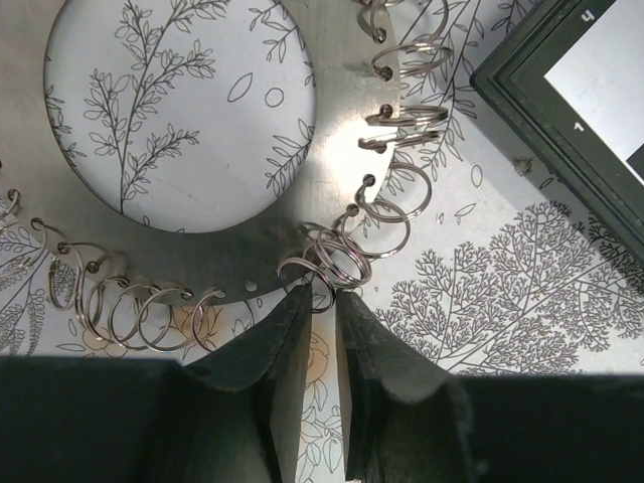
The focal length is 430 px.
### fingertips to the chessboard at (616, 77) under 7 cm?
no

